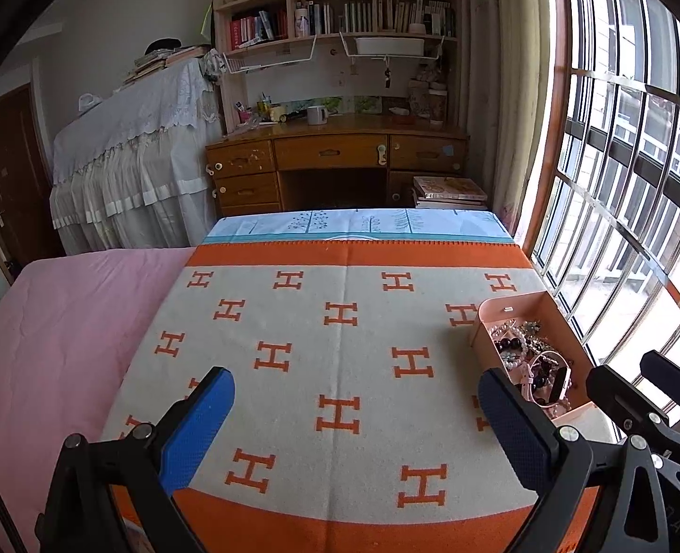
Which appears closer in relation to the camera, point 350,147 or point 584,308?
point 584,308

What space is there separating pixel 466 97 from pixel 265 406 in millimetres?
1377

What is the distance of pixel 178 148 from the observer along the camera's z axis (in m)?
1.149

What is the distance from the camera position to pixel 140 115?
1106 millimetres

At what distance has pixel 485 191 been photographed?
99.6 cm

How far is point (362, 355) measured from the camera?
34.5 cm

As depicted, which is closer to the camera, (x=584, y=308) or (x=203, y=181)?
(x=584, y=308)

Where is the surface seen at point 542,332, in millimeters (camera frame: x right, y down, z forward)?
(285, 76, 333)

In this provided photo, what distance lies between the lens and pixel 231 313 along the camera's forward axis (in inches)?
16.46

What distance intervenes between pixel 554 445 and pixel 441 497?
0.222 metres

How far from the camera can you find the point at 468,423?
260mm

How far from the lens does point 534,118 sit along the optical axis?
1.834 feet

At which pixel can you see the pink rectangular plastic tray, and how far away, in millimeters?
(515,305), 344 millimeters

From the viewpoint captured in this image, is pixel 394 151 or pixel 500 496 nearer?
pixel 500 496

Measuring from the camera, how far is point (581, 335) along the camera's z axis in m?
0.670

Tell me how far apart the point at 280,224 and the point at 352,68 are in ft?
4.225

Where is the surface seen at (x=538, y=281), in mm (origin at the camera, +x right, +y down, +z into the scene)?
(343, 5, 418)

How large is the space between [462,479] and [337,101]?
5.732 feet

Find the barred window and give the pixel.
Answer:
[638, 204]
